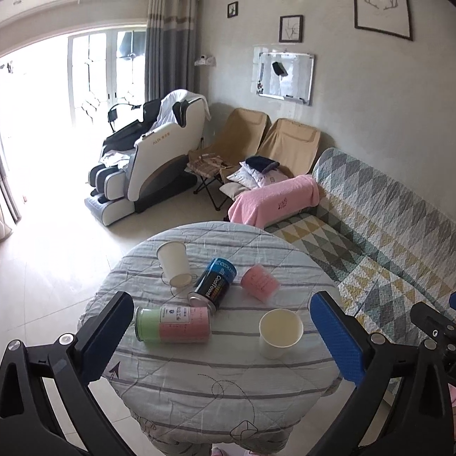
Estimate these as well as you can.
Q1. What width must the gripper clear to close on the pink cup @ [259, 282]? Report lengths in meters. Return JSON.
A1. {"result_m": 0.072}

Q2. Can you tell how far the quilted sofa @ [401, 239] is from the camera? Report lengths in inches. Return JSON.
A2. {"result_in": 36.1}

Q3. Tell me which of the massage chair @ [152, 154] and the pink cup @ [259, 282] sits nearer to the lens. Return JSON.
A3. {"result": "pink cup"}

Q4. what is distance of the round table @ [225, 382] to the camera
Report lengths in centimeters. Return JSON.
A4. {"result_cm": 30.7}

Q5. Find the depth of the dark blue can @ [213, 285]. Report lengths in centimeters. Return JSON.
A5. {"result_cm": 41.3}

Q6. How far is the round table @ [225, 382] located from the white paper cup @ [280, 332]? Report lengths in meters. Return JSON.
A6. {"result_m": 0.132}

